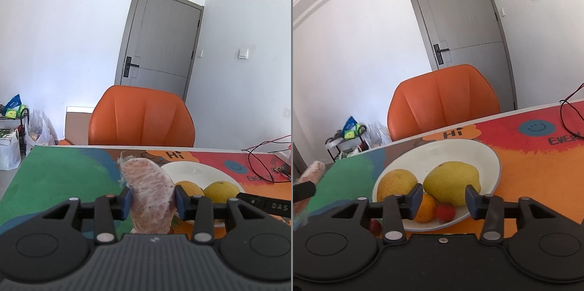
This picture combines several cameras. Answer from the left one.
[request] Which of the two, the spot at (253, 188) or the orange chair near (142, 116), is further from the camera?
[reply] the orange chair near (142, 116)
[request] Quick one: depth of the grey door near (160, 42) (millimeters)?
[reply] about 1631 mm
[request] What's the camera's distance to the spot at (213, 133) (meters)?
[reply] about 1.468 m
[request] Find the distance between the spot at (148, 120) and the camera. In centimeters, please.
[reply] about 77.7 cm
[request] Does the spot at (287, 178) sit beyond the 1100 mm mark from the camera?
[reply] no
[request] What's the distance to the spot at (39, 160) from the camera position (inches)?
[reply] about 14.2 in
